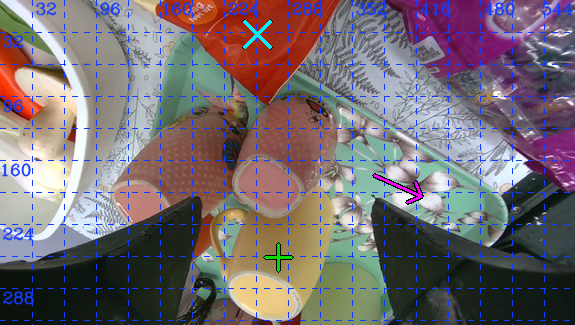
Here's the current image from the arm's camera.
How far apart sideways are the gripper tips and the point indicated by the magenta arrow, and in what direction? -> Right 11.7 centimeters.
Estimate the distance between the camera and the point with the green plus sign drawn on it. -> Approx. 20.5 centimeters.
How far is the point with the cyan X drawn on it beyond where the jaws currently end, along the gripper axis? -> Approx. 10.9 centimeters.
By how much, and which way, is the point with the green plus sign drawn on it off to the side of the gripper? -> Left 0.5 centimeters.
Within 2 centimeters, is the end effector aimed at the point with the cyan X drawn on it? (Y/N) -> N.
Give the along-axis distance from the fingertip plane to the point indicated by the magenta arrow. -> Approx. 6.0 centimeters.
